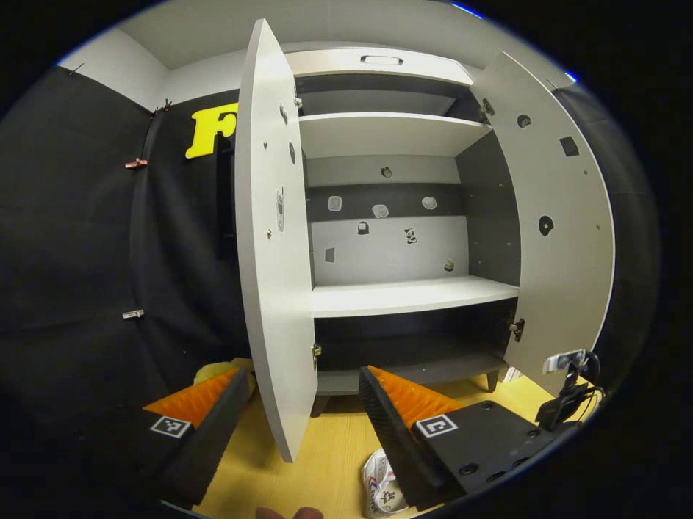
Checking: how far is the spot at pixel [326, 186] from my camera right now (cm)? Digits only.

66.5

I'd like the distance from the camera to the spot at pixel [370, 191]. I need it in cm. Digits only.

67.0

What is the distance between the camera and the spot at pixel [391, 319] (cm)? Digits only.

67.9

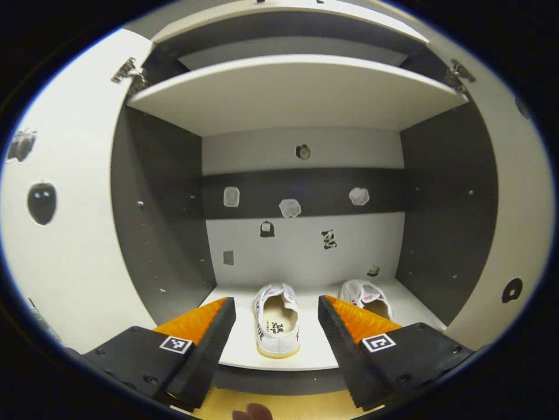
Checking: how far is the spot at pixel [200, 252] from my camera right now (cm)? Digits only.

38.5

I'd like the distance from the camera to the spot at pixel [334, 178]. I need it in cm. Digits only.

37.9

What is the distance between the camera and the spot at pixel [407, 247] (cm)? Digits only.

36.1

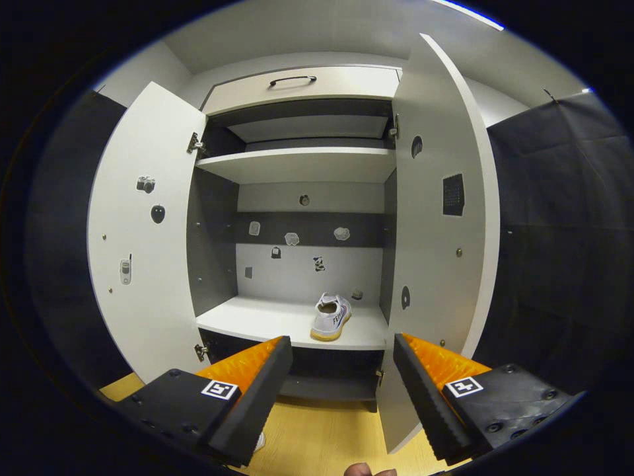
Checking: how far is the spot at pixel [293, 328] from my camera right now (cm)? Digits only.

47.0

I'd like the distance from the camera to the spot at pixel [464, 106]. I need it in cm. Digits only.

11.5

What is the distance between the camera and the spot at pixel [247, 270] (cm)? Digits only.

71.0

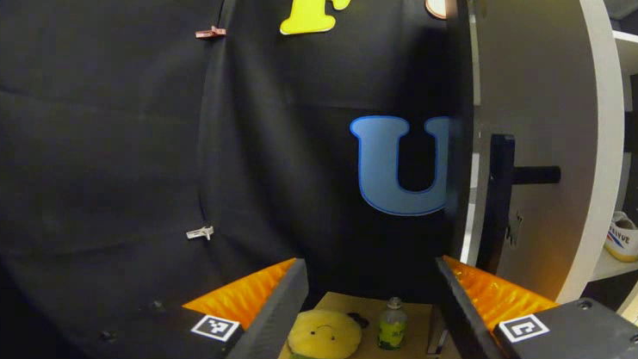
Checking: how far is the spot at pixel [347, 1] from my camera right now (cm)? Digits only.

69.2

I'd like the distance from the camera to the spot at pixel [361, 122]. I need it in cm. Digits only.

76.6

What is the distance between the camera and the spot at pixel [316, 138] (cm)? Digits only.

80.3

